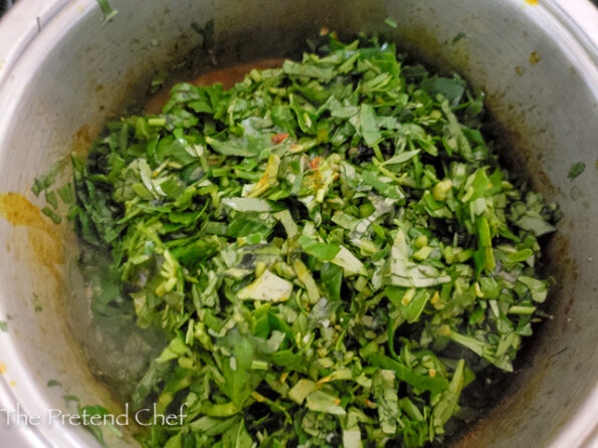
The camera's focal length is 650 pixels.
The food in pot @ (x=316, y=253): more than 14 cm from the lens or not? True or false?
True
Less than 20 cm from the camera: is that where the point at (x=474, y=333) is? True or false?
False
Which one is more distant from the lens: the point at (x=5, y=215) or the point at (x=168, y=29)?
The point at (x=168, y=29)
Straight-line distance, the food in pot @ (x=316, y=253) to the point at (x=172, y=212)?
6.3 cm
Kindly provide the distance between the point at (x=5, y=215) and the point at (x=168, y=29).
11.1 cm
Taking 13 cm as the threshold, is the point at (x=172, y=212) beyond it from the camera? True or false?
True
